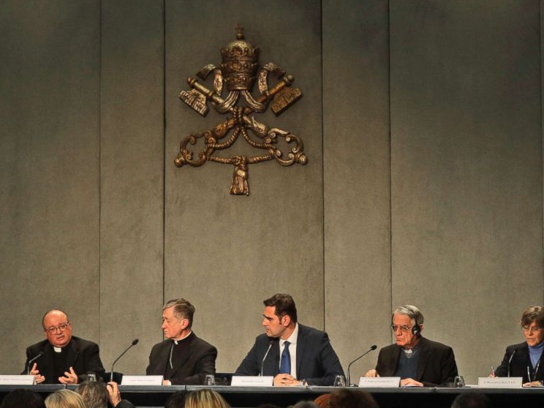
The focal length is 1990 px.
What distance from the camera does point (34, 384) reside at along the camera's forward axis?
10.9 meters

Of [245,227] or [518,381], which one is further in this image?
[245,227]

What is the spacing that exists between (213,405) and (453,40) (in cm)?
816

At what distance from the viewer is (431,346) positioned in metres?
11.7

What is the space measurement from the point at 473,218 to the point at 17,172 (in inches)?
134

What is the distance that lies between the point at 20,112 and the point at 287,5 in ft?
7.07

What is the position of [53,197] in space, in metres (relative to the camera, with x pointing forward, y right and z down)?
(14.70, -1.62, -0.05)

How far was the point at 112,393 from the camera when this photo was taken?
9.33 metres

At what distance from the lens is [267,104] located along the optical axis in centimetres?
1454

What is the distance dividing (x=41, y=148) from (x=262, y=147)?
166cm

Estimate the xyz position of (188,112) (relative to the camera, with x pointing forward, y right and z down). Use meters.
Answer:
(14.62, -0.61, -0.67)

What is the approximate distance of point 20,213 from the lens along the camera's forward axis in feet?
48.3

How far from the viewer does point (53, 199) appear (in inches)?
579

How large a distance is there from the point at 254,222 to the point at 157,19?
1.67m

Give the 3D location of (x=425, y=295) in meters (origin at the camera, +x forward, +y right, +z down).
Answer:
(14.00, 1.08, 0.64)

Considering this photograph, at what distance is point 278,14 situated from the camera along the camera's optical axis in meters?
14.6

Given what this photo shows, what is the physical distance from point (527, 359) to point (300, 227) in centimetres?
296

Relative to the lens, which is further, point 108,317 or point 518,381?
point 108,317

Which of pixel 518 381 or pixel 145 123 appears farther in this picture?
pixel 145 123

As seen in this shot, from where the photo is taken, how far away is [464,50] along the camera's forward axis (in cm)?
1418

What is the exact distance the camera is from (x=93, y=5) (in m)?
14.8
